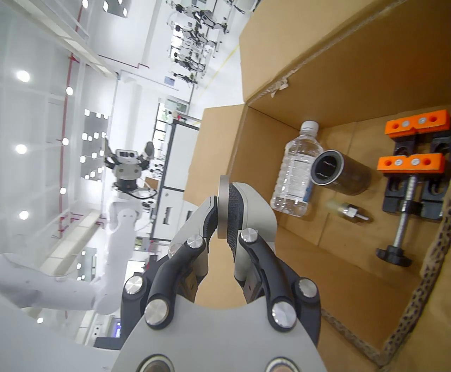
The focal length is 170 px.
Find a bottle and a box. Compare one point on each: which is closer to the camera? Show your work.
Bottle: at (293, 186), depth ≈ 31.8 cm
Box: at (351, 66), depth ≈ 17.1 cm
Comparison: 17.1 < 31.8
Answer: box
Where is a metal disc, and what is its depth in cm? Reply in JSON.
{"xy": [224, 203], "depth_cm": 12.8}
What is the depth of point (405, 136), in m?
0.18
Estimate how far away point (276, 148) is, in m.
0.36
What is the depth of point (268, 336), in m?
0.07
